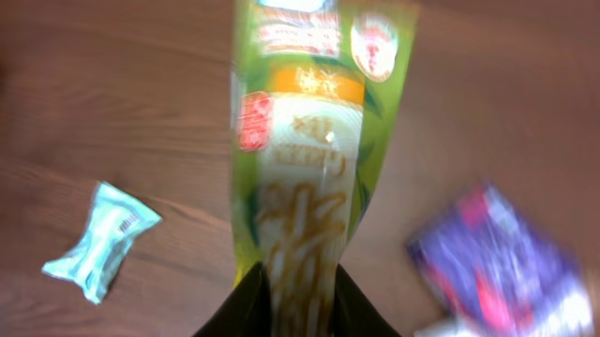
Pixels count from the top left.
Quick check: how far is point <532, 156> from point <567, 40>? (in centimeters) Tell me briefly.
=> The direct distance between point <532, 156> and point <567, 40> works out to 17.3 cm.
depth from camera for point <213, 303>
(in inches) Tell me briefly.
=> In camera coordinates, point <213, 303> has a depth of 15.0 in.
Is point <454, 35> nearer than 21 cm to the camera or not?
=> no
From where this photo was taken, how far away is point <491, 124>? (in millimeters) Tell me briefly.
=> Point <491, 124> lies at roughly 399 mm from the camera.
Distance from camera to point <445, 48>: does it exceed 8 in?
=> yes
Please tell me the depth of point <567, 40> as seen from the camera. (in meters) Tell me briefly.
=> Relative to the camera, point <567, 40> sits at a depth of 0.412 m.
